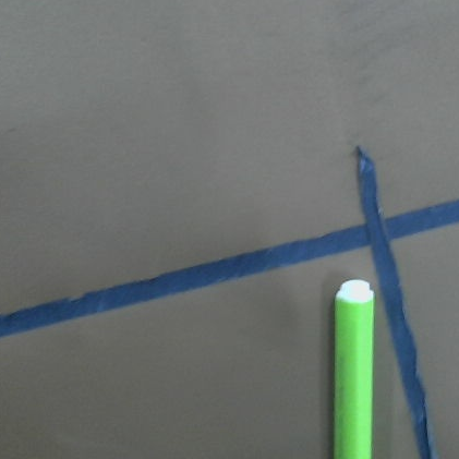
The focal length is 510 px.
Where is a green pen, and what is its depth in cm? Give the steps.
Location: (355, 296)
Edges: (335, 369), (372, 369)
Size in pixels = 372 - 335 = 37 px
Actual size ≈ 1.6 cm
Distance = focal length · actual size / size in pixels = 510 · 1.6 / 37 = 22.1 cm
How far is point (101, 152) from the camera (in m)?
0.222
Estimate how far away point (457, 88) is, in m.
0.222
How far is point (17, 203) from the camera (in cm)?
22.2
